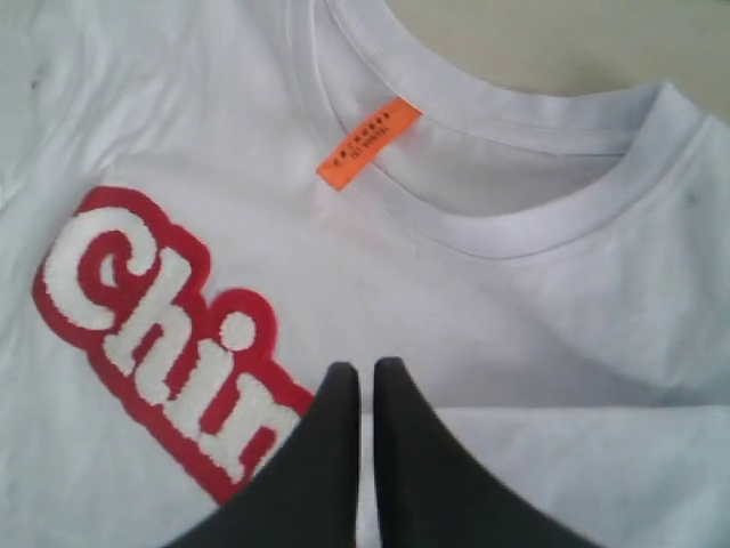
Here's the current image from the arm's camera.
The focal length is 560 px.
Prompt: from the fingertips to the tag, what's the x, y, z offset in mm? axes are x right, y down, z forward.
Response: (0, -79, 118)

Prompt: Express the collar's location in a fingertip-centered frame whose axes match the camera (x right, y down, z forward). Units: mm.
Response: (51, -42, 93)

